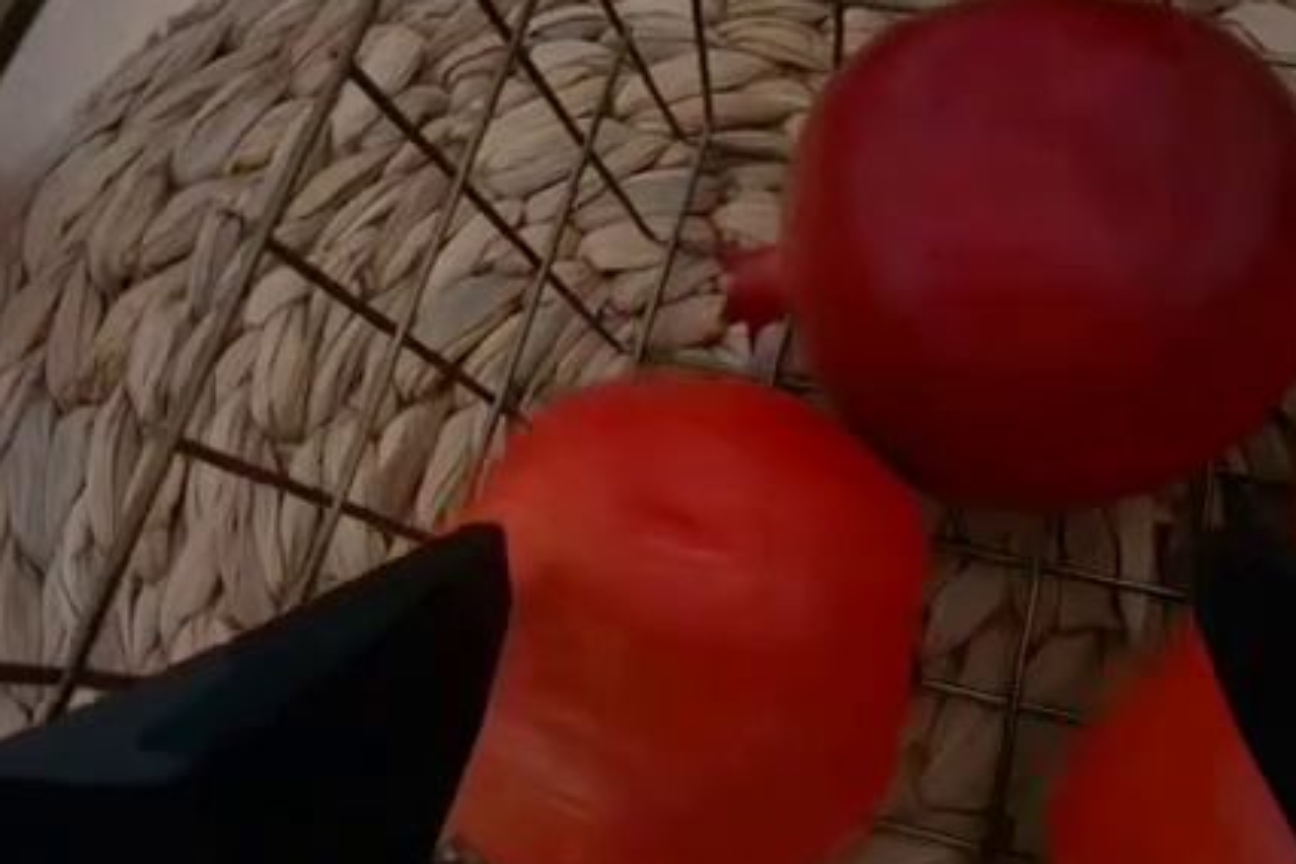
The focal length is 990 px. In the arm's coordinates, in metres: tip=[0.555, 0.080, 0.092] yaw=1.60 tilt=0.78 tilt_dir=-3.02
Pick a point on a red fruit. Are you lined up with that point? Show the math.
Red fruit: pixel (670, 625)
Spot straight below the gripper: (877, 616)
Offset right in the image ≈ -0.025 m
Offset up in the image ≈ -0.002 m
Image right, in the arm's axes = (cos(yaw), sin(yaw)) = (cos(1.60), sin(1.60)) = (-0.029, 1.000)
Image up, in the arm's axes = (-sin(yaw), cos(yaw)) = (-1.000, -0.029)
Move = offset right × image right + offset up × image up = -0.025 × (-0.029, 1.000) + (-0.002) × (-1.000, -0.029) = (0.003, -0.025) m
Goal = tip + move = (0.555, 0.080) + (0.003, -0.025) = (0.558, 0.055) m
Distance to move = √(0.003² + (-0.025)²) = 0.025 m
Lined up (within 0.02 m)? 0.025 ≥ 0.02, so no
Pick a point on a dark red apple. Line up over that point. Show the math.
Dark red apple: pixel (1057, 238)
Spot straight below the gripper: (877, 616)
Offset right in the image ≈ 0.024 m
Offset up in the image ≈ 0.041 m
Image right, in the arm's axes = (cos(yaw), sin(yaw)) = (cos(1.60), sin(1.60)) = (-0.029, 1.000)
Image up, in the arm's axes = (-sin(yaw), cos(yaw)) = (-1.000, -0.029)
Move = offset right × image right + offset up × image up = 0.024 × (-0.029, 1.000) + 0.041 × (-1.000, -0.029) = (-0.042, 0.023) m
Goal = tip + move = (0.555, 0.080) + (-0.042, 0.023) = (0.513, 0.103) m
Distance to move = √((-0.042)² + 0.023²) = 0.048 m
Already lined up (within 0.02 m)? 0.048 ≥ 0.02, so no
